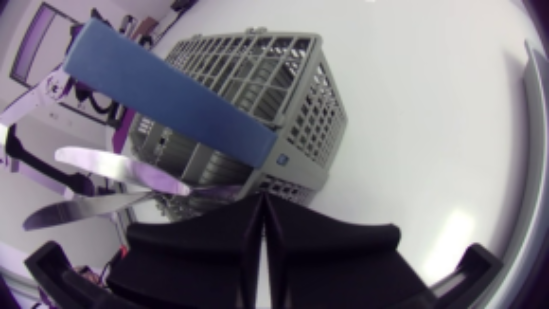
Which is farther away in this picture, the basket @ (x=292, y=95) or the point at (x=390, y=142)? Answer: The point at (x=390, y=142) lies farther out.
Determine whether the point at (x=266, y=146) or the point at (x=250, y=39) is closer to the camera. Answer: Closer: the point at (x=266, y=146)
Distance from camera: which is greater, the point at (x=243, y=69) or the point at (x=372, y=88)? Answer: The more distant is the point at (x=372, y=88).
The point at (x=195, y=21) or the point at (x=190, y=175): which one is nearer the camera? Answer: It's the point at (x=190, y=175).
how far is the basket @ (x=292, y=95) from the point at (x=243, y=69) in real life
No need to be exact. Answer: About 48 mm.
